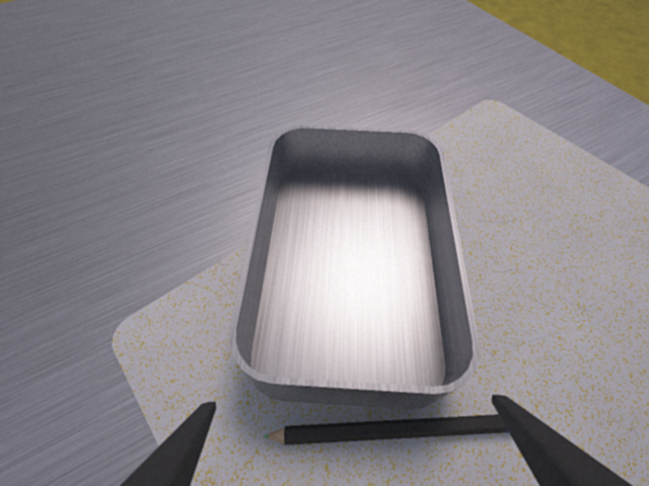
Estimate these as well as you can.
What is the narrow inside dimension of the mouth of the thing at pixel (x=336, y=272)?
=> 11.2 centimeters.
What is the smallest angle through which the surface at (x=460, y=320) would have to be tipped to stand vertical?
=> 0°.
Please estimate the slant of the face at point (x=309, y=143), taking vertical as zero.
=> 0°.
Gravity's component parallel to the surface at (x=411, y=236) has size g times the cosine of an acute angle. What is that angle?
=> 90°.
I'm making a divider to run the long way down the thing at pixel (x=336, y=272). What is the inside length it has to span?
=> 16.9 centimeters.
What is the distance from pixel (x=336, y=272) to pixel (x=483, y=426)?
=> 11.8 centimeters.
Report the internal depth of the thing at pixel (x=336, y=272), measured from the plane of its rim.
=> 4.3 centimeters.
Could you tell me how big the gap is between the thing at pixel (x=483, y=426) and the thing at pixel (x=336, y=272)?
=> 0.5 centimeters.
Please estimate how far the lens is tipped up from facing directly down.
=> 33°.
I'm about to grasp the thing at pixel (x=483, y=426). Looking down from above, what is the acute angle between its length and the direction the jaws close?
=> 2°.
